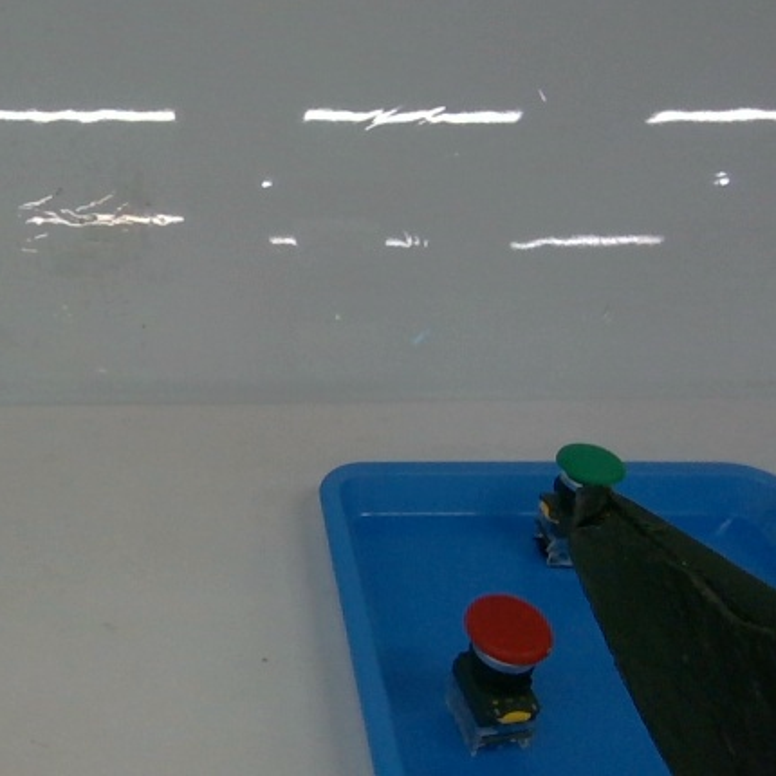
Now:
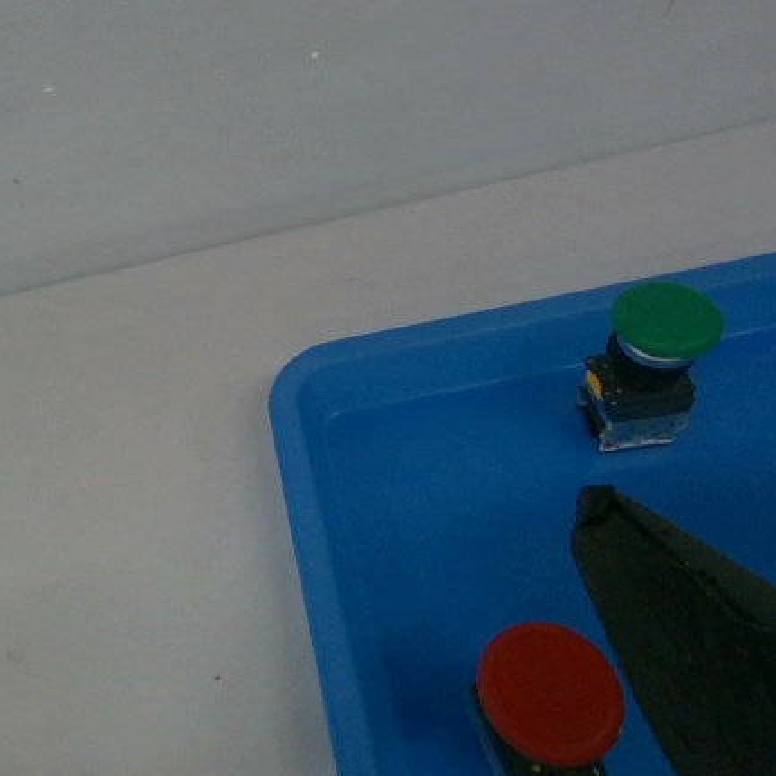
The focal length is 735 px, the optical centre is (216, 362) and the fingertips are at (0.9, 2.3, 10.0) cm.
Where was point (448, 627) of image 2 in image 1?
[436, 651]
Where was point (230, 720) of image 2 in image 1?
[273, 686]
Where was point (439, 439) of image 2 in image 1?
[436, 542]
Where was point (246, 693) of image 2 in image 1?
[286, 672]
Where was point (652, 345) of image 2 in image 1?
[583, 476]
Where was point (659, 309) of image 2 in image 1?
[588, 455]
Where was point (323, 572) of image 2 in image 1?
[358, 589]
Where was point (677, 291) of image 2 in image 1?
[598, 448]
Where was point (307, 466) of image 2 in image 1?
[349, 528]
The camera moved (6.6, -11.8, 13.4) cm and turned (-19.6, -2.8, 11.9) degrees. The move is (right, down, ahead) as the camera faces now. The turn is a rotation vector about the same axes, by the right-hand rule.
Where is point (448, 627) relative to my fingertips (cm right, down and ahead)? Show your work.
In image 1: (436, 651)
Lens distortion: small
Without the rotation = (436, 651) rotated by (19.6, 2.8, -11.9) degrees = (489, 338)
Shift in y = 338 - 627 = -289 px
Pixels from centre = 338 - 362 = -24 px
Depth = (focal length * move down - pixels from centre * move ahead) / shift = (735 * (-11.8) - (-24) * 13.4) / (-289) = (-8673 - (-321.6)) / (-289) = -8351.4 / (-289) = 28.9 cm
Right of the camera = (x - centre x) * depth / focal length = (448 - 216) * 28.9 / 735 = 9.1 cm
Down from the camera = (y - centre y) * depth / focal length = (627 - 362) * 28.9 / 735 = 10.4 cm
Offset = (right, down, depth) - fingertips = (9.1, 10.4, 28.9) - (0.9, 2.3, 10.0) = (8.2, 8.1, 18.9) cm
Between the fingers? no
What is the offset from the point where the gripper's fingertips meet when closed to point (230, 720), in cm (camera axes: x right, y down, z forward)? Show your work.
In image 1: (273, 686)
Lens distortion: small
Without the rotation = (273, 686) rotated by (19.6, 2.8, -11.9) degrees = (339, 398)
Shift in y = 398 - 720 = -322 px
Pixels from centre = 398 - 362 = 36 px
Depth = (focal length * move down - pixels from centre * move ahead) / shift = (735 * (-11.8) - 36 * 13.4) / (-322) = (-8673 - 482.4) / (-322) = -9155.4 / (-322) = 28.4 cm
Right of the camera ≈ 0.5 cm
Down from the camera ≈ 14.0 cm
Offset = (right, down, depth) - fingertips = (0.5, 14.0, 28.4) - (0.9, 2.3, 10.0) = (-0.4, 11.7, 18.4) cm
Between the fingers? no
